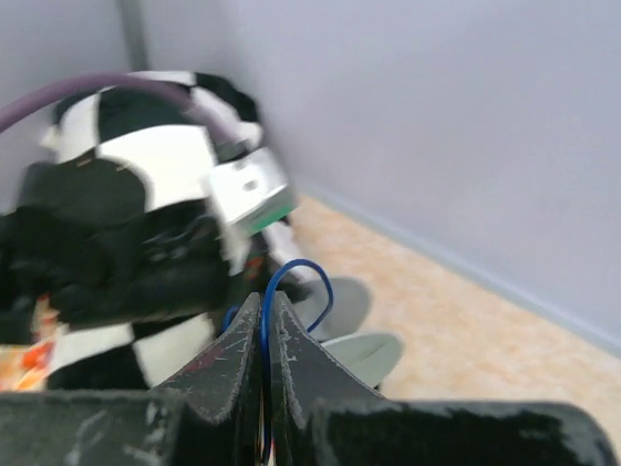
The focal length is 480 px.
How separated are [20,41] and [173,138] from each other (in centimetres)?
35.5

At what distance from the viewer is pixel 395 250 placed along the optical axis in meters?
0.837

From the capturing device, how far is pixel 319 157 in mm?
897

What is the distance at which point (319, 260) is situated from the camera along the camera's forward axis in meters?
0.809

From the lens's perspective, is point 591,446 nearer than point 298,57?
Yes

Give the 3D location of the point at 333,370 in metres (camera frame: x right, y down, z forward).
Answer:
(0.004, 0.025, 0.087)

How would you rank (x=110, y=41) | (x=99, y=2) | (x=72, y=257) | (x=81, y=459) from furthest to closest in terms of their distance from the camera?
(x=110, y=41), (x=99, y=2), (x=72, y=257), (x=81, y=459)

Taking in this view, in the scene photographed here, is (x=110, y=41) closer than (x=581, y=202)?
No

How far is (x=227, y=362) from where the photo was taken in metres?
0.088

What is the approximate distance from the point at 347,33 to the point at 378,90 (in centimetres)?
9.5

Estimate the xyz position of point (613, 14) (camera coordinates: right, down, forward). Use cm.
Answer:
(32.2, -23.2, 52.5)

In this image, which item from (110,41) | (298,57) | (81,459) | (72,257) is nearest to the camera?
(81,459)

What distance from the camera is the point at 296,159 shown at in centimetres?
93.3

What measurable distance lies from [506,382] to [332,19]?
0.583m

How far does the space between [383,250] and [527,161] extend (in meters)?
0.268

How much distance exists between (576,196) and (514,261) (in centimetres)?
15.7

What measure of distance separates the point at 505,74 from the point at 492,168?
14.1 cm

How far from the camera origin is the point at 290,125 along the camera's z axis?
89.0 centimetres

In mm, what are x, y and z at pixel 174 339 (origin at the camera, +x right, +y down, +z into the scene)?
(-153, 119, 526)

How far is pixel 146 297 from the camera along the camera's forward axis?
313mm

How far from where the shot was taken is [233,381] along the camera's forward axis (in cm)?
8.0

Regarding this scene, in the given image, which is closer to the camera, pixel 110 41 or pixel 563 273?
pixel 563 273

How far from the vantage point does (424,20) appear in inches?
25.15
